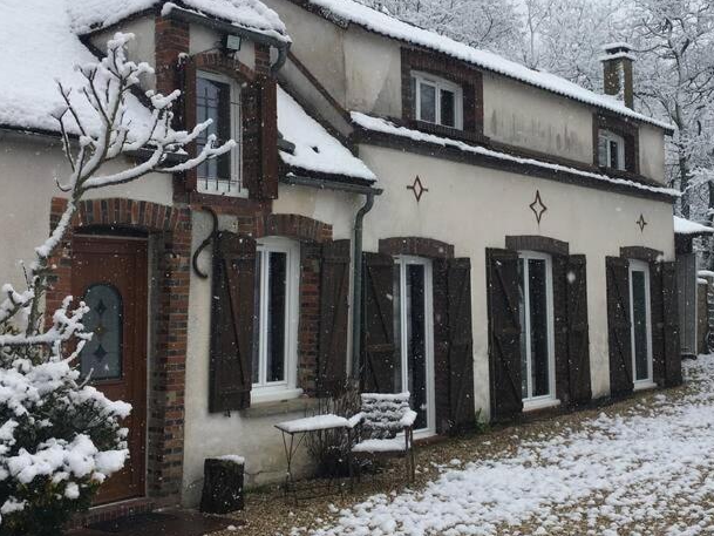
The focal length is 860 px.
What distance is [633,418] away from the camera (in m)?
11.5

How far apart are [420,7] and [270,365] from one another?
18.6 m

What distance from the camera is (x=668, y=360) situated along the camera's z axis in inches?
571

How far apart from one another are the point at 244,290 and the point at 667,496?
4131 millimetres

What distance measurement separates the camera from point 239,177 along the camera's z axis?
25.8 feet

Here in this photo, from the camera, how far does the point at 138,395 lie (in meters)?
7.31

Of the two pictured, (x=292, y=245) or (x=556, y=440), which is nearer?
(x=292, y=245)

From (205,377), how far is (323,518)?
1.56 meters

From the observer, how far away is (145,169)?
18.3ft

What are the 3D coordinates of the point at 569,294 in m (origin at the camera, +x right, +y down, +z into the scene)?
(3.08, 0.39, 12.26)

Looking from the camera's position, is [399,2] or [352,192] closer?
[352,192]

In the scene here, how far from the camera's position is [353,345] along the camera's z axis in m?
8.96

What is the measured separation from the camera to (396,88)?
1012cm

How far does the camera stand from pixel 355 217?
8.95 meters

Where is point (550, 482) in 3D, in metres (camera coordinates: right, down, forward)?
(1.82, 2.01, 8.03)

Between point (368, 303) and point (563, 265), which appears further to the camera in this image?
point (563, 265)

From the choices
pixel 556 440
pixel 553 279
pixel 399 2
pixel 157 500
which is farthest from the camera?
pixel 399 2

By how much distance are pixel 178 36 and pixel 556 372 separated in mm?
7290

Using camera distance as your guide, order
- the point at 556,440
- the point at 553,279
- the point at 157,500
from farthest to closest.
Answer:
1. the point at 553,279
2. the point at 556,440
3. the point at 157,500

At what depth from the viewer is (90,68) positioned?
228 inches

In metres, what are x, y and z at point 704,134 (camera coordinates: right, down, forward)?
(10.87, -4.18, 25.87)

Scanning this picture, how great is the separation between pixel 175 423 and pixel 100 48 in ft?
11.2

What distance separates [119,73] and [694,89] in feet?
76.2
